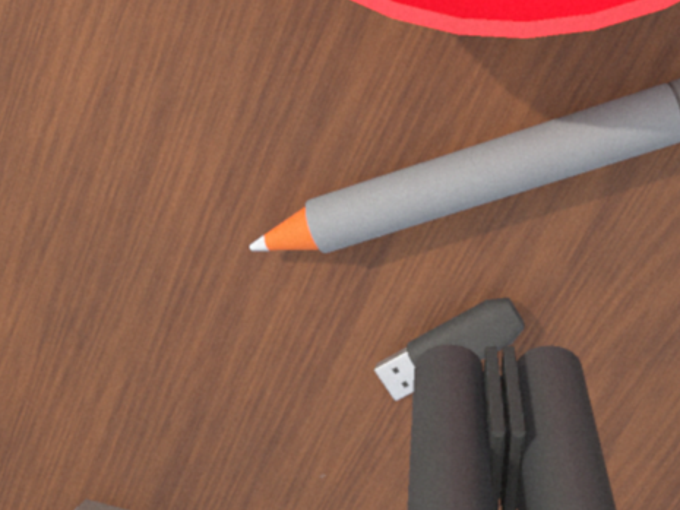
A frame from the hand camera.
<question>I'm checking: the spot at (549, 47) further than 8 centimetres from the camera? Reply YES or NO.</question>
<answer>YES</answer>
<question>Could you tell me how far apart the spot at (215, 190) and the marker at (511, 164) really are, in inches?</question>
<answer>About 3.5 inches, straight-line.</answer>
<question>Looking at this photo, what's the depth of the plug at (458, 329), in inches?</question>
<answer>Looks like 8.0 inches.</answer>
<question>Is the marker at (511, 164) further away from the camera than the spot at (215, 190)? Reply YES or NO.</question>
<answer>NO</answer>
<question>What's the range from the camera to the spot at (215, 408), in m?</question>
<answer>Estimated at 0.238 metres.</answer>
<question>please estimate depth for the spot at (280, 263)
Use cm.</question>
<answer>Roughly 21.8 centimetres from the viewpoint.</answer>
